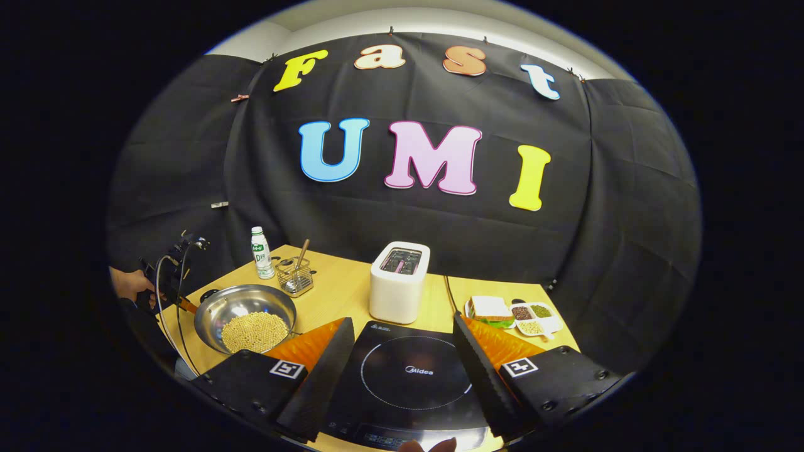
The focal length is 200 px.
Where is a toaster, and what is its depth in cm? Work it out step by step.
Position in the image: (400, 282)
Endpoints: (370, 276), (423, 286)
Size in the image = √((423 − 370)² + (286 − 276)²) = 54 px
Actual size ≈ 12.1 cm
Distance = focal length × actual size / size in the image = 200 × 12.1 / 54 = 44.8 cm
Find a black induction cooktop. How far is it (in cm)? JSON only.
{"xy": [402, 376], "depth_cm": 27.0}
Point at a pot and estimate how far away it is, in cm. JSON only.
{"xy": [244, 309], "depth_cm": 36.5}
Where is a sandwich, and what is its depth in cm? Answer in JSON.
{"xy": [502, 310], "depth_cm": 45.9}
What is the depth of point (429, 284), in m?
0.689
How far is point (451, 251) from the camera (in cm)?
84.8
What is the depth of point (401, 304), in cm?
44.5
